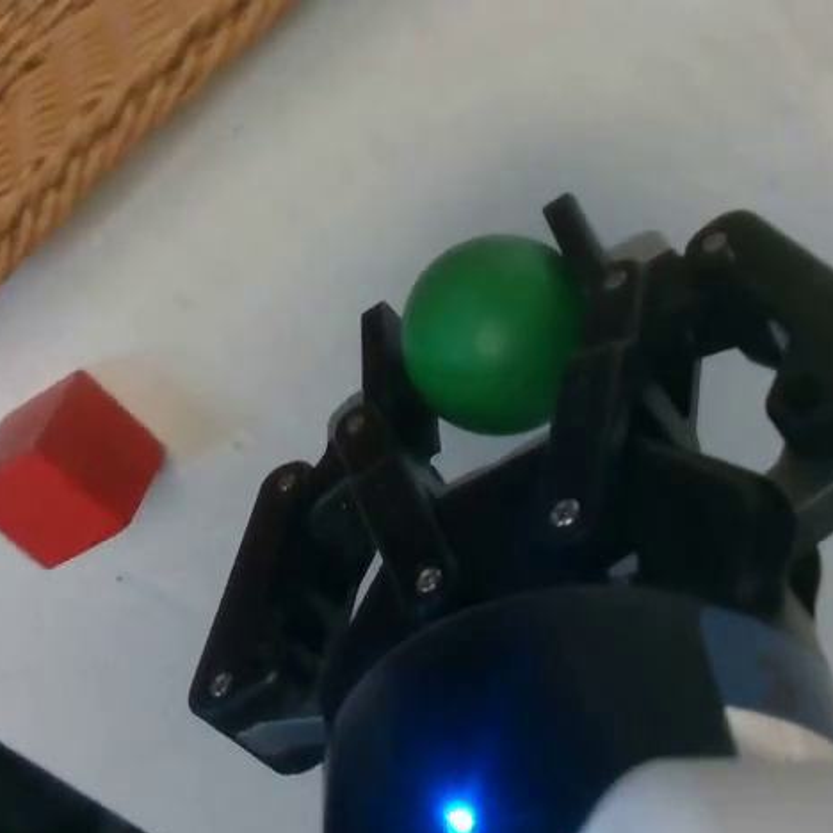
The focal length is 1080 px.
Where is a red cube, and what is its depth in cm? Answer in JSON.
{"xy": [66, 467], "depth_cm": 39.9}
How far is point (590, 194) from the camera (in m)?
0.344
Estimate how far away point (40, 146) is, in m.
0.306
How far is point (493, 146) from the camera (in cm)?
33.8
